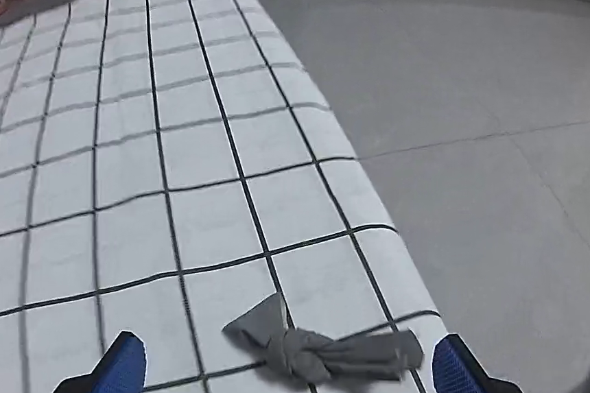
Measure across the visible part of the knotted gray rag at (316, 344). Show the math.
Real span ≈ 6.7 cm
Edges: (233, 320), (404, 370)
Span in pixels = √((404 - 233)² + (370 - 320)²) = 178 px
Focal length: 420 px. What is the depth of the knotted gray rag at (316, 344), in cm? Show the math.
Distance from the camera = focal length × real span / span in pixels = 420 × 6.7 / 178 = 15.8 cm
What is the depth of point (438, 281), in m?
0.690
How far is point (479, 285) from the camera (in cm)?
68.4
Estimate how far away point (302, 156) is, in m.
0.220
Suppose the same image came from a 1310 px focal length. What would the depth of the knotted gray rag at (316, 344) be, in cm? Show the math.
Distance from the camera = focal length × real span / span in pixels = 1310 × 6.7 / 178 = 49.3 cm
